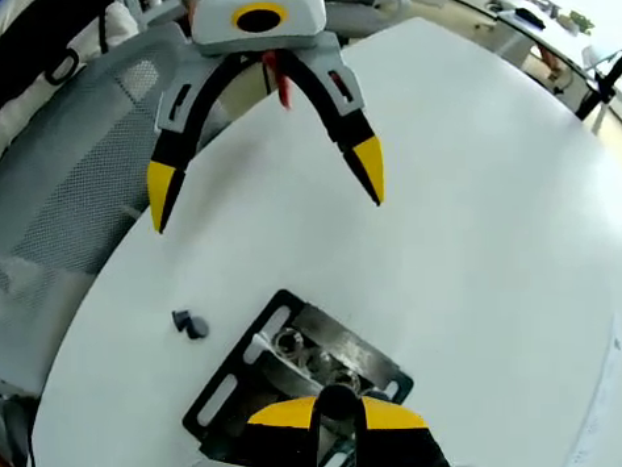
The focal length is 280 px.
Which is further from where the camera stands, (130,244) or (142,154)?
(142,154)

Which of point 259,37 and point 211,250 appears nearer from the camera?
point 259,37

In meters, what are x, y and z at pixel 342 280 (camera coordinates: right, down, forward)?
(0.027, 0.040, 0.236)

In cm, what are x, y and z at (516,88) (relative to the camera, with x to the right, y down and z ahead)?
(39.0, -30.4, 38.6)

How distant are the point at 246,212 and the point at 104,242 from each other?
198 millimetres

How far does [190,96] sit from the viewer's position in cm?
15.7

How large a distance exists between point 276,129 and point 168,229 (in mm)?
162

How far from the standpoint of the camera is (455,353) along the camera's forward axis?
207 millimetres

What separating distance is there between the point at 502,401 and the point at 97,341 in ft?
1.35

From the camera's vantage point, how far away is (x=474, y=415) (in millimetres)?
181

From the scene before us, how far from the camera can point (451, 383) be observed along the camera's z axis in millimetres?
196

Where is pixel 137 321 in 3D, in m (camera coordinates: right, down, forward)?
(-0.168, 0.078, 0.221)

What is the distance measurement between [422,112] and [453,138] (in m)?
0.05

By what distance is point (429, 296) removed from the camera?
0.752 feet

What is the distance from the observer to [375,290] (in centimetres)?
23.3

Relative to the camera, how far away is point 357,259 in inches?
9.60

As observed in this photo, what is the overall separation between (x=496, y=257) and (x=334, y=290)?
0.17 metres

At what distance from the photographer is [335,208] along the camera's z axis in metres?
0.27

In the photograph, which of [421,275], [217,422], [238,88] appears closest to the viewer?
[217,422]

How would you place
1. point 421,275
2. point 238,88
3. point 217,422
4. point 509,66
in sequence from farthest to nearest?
point 238,88 → point 509,66 → point 421,275 → point 217,422

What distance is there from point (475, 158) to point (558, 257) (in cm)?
16.4

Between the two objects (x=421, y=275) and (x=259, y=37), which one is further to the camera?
(x=421, y=275)

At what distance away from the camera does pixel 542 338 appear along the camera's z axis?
0.675 feet
